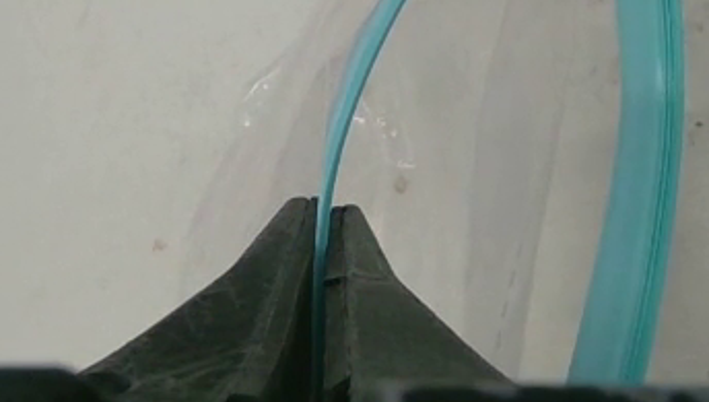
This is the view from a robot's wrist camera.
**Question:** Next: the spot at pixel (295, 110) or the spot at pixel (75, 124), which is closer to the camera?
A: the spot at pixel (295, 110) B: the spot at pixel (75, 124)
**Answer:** A

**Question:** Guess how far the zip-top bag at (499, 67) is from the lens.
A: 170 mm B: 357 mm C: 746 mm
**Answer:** B

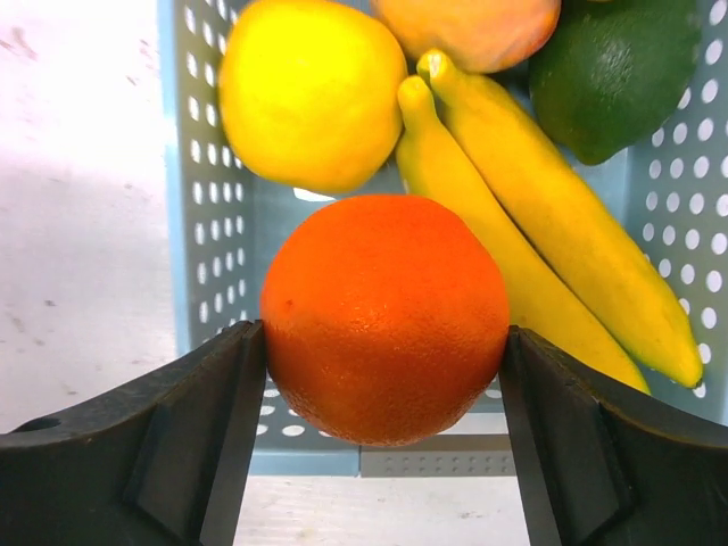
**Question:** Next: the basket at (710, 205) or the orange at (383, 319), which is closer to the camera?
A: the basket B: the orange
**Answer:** B

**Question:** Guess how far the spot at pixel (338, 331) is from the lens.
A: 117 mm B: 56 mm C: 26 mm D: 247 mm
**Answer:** A

